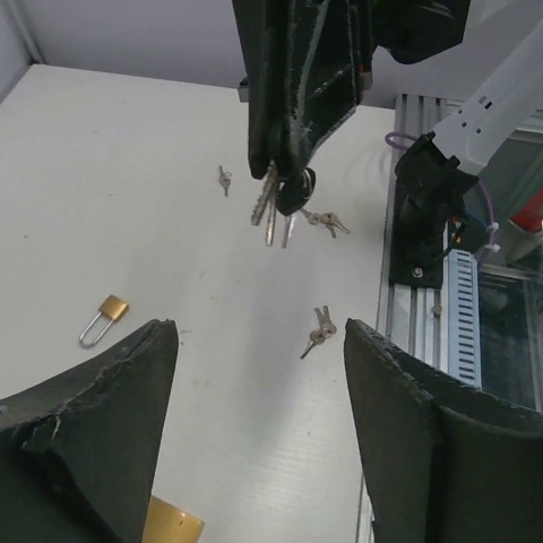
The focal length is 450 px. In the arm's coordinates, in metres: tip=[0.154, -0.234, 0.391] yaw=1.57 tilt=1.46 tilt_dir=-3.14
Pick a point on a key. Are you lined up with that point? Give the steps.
Key: pixel (318, 338)
Where the gripper would land, going straight down: (265, 489)
Error right in the image ≈ 0.065 m
Error up in the image ≈ 0.171 m
Image right, in the arm's axes = (cos(yaw), sin(yaw)) = (cos(1.57), sin(1.57)) = (0.001, 1.000)
Image up, in the arm's axes = (-sin(yaw), cos(yaw)) = (-1.000, 0.001)
Move = error right · image right + error up · image up = 0.065 · (0.001, 1.000) + 0.171 · (-1.000, 0.001) = (-0.171, 0.065) m
New position = tip + move = (0.154, -0.234) + (-0.171, 0.065) = (-0.017, -0.169) m
Distance to move = √((-0.171)² + 0.065²) = 0.183 m
Lined up (within 0.02 m)? 0.183 ≥ 0.02, so no
